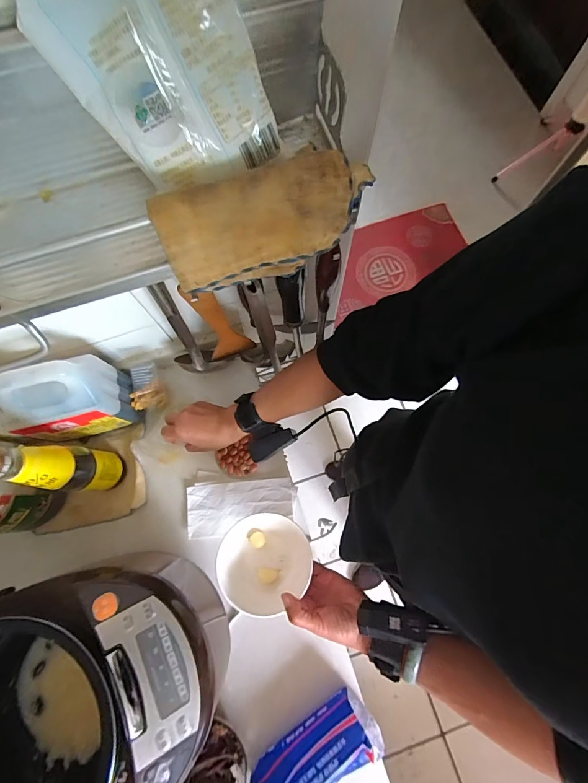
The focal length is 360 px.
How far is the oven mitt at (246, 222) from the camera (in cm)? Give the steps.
Edge pixels: (163, 249), (374, 181)
True size ≈ 14.8 cm
Apparent size = √((374 - 163)² + (249 - 181)²) = 222 px
Depth = focal length · true size / apparent size = 360 · 14.8 / 222 = 24.0 cm
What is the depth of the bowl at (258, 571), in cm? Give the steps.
Edge pixels: (264, 512), (264, 617)
True size ≈ 13.6 cm
Apparent size = 617 - 512 = 105 px
Depth = focal length · true size / apparent size = 360 · 13.6 / 105 = 46.6 cm
